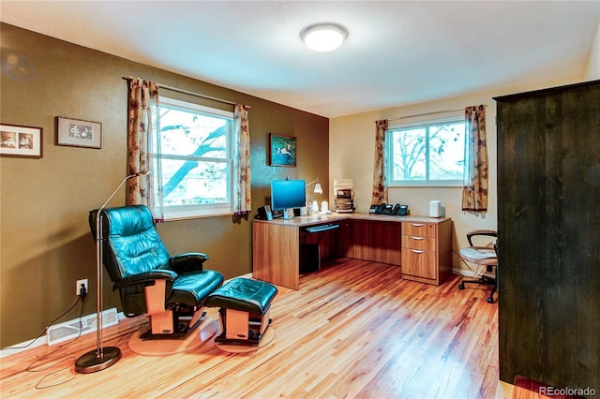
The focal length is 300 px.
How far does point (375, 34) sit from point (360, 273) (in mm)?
3010

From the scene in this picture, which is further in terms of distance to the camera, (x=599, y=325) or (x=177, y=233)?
(x=177, y=233)

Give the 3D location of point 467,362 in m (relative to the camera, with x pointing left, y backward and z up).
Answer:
(-1.16, -2.07, -1.13)

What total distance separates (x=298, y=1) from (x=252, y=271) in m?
3.12

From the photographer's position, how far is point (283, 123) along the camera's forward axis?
4.51 m

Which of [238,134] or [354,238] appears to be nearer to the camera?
[238,134]

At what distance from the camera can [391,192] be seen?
15.6 feet

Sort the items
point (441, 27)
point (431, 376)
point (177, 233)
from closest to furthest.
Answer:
point (431, 376) → point (441, 27) → point (177, 233)

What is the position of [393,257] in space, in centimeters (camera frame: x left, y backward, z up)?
(-145, -464, -90)

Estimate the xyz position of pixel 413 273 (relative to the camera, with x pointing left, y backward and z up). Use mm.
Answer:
(-1472, -3852, -963)

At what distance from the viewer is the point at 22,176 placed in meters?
2.27

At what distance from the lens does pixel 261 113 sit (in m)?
4.15

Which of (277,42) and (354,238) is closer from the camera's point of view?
(277,42)

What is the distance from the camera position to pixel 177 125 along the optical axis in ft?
10.9

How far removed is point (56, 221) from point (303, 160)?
3.29m

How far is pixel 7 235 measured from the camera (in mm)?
2215

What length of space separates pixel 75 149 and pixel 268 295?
6.72 feet

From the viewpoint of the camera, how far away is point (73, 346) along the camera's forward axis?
235cm

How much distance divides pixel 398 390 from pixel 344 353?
483mm

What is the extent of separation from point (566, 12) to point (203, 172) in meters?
3.51

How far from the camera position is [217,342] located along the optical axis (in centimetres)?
233

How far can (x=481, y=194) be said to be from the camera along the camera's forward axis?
390cm

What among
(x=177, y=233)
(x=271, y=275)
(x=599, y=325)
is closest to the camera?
(x=599, y=325)
